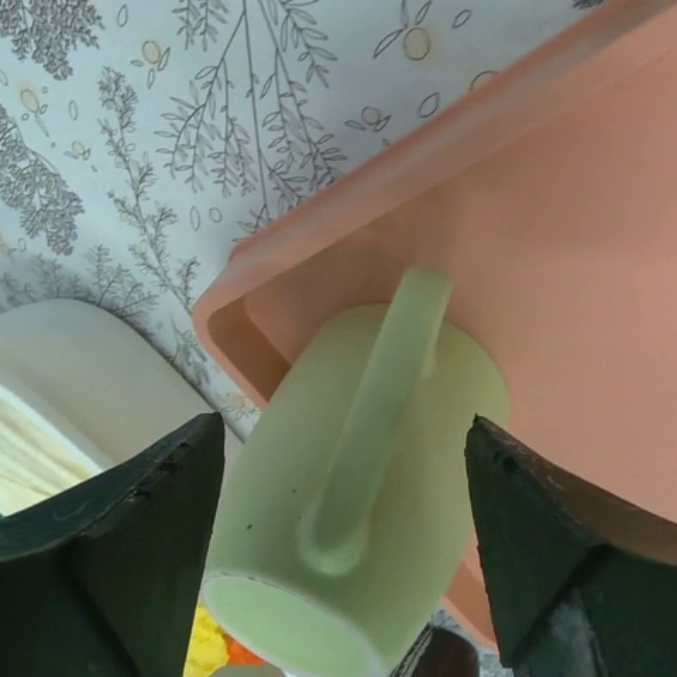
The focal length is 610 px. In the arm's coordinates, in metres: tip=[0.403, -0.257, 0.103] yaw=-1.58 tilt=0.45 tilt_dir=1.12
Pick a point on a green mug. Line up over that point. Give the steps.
Green mug: at (342, 535)
Where the gripper would land: (342, 421)
Gap right in the image ≈ 0.008 m
Gap up in the image ≈ -0.019 m
Image right, in the arm's axes = (cos(yaw), sin(yaw)) = (cos(-1.58), sin(-1.58)) = (-0.009, -1.000)
Image up, in the arm's axes = (-sin(yaw), cos(yaw)) = (1.000, -0.009)
Move = gap right × image right + gap up × image up = 0.008 × (-0.009, -1.000) + (-0.019) × (1.000, -0.009) = (-0.019, -0.008) m
Goal = tip + move = (0.403, -0.257) + (-0.019, -0.008) = (0.384, -0.265) m
Distance to move = √((-0.019)² + (-0.008)²) = 0.021 m
Lined up to begin with (within 0.02 m)? 0.021 ≥ 0.02, so no
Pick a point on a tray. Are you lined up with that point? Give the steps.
Tray: at (670, 198)
Where the gripper would land: (342, 421)
Gap right in the image ≈ 0.062 m
Gap up in the image ≈ 0.040 m
Image right, in the arm's axes = (cos(yaw), sin(yaw)) = (cos(-1.58), sin(-1.58)) = (-0.009, -1.000)
Image up, in the arm's axes = (-sin(yaw), cos(yaw)) = (1.000, -0.009)
Move = gap right × image right + gap up × image up = 0.062 × (-0.009, -1.000) + 0.040 × (1.000, -0.009) = (0.039, -0.062) m
Goal = tip + move = (0.403, -0.257) + (0.039, -0.062) = (0.442, -0.319) m
Distance to move = √(0.039² + (-0.062)²) = 0.073 m
Lined up (within 0.02 m)? 0.073 ≥ 0.02, so no
